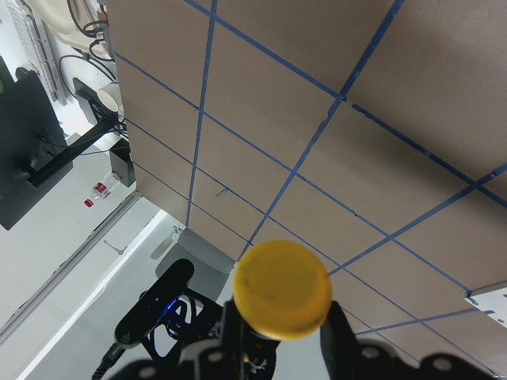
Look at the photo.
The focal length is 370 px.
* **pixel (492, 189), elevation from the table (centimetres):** 0.0
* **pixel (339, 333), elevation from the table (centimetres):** 39.7
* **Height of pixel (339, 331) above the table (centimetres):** 39.6
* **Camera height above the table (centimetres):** 43.9
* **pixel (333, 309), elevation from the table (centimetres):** 38.5
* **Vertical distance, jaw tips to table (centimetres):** 39.6
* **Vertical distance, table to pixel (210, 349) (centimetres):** 42.6
